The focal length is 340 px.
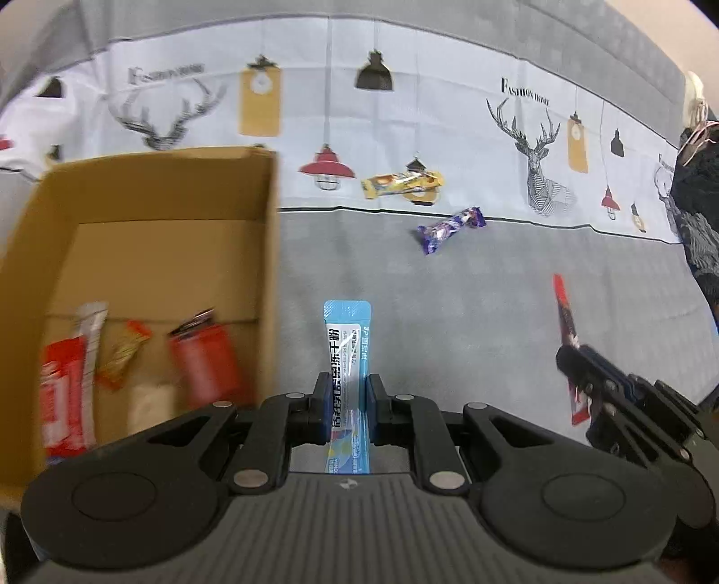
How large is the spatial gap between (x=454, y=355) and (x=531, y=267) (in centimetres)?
20.5

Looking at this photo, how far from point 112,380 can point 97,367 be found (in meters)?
0.027

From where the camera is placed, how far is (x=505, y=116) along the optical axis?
46.2cm

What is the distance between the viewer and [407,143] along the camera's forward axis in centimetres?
45.6

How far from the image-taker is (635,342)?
41.1cm

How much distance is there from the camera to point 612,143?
523mm

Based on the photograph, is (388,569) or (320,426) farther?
(320,426)

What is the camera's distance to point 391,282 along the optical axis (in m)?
0.391

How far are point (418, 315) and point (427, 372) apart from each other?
0.068m

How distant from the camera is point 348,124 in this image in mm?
437

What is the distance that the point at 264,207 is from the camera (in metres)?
0.349

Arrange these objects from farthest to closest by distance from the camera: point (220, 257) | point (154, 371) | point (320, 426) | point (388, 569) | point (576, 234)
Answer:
point (576, 234) > point (220, 257) > point (154, 371) > point (320, 426) > point (388, 569)

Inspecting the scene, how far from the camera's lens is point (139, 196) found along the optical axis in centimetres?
30.8

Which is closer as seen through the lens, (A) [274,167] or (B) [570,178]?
(A) [274,167]

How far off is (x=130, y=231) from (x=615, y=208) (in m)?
0.878

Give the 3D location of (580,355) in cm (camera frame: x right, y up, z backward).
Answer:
(15.7, -3.8, -18.8)

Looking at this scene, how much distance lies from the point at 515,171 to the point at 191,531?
595 mm

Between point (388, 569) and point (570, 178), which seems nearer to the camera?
point (388, 569)

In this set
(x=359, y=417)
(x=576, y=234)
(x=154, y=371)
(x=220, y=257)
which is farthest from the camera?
(x=576, y=234)

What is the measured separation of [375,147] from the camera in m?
0.452

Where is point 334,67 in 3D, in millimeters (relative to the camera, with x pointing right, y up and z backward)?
(-25, 333, -396)

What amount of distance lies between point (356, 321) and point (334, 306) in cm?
1.3

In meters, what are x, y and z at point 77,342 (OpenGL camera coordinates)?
(-0.269, -0.042, -0.246)
